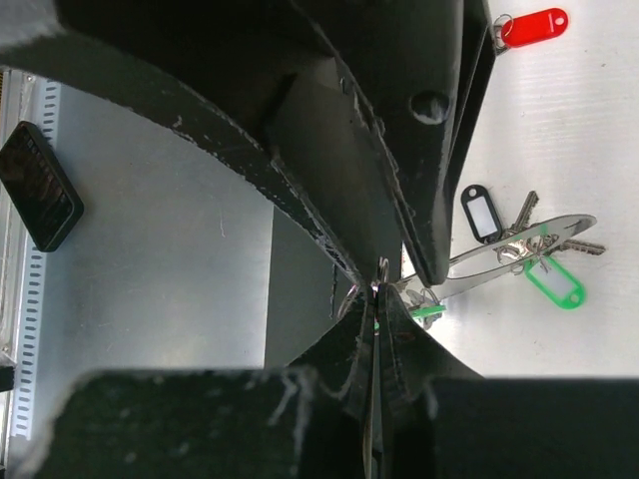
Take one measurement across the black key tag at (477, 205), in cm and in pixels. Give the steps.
Real span ≈ 4.7 cm
Opposite edges: (470, 186), (492, 242)
Span in pixels = √((492 - 470)² + (242 - 186)²) = 60 px
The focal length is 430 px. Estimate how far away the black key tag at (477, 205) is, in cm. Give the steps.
Distance = focal length × real span / span in pixels = 430 × 4.7 / 60 = 33.7 cm
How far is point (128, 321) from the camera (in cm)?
46.4
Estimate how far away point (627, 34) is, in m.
0.30
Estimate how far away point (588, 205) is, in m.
0.31
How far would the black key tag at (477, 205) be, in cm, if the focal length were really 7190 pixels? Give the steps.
Distance = focal length × real span / span in pixels = 7190 × 4.7 / 60 = 563.2 cm
